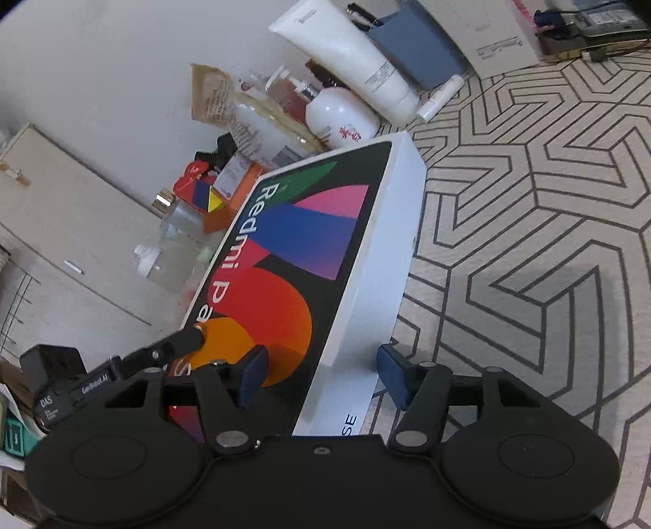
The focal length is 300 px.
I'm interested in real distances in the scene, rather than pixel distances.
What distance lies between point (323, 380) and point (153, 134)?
2.655 ft

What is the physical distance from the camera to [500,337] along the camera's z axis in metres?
0.12

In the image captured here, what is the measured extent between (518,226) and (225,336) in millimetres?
193

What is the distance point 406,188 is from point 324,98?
219 mm

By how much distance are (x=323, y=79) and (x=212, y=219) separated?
0.27 metres

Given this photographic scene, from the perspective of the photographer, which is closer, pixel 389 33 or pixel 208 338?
pixel 208 338

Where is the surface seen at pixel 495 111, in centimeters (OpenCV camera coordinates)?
(14.5, -14.2, 19.1)

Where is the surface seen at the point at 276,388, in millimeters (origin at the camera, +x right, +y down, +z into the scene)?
(-22, 52, 141)

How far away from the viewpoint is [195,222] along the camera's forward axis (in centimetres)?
48.6

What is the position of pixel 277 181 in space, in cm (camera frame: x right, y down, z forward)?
(-3.9, -9.0, 25.8)

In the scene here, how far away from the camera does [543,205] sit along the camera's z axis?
128 mm

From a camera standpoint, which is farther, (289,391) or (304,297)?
(304,297)

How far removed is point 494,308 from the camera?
129 mm

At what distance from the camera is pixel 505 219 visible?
146 millimetres

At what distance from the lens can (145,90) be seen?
0.51m

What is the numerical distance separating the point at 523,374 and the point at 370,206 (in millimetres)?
117

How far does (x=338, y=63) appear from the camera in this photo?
252 mm

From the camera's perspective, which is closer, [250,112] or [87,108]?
[250,112]

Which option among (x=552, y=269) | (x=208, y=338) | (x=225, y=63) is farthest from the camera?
(x=225, y=63)

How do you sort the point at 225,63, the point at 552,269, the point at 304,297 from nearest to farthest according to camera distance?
1. the point at 552,269
2. the point at 304,297
3. the point at 225,63

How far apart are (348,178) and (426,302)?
9.4cm

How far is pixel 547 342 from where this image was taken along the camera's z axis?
99 mm

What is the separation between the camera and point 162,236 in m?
0.57
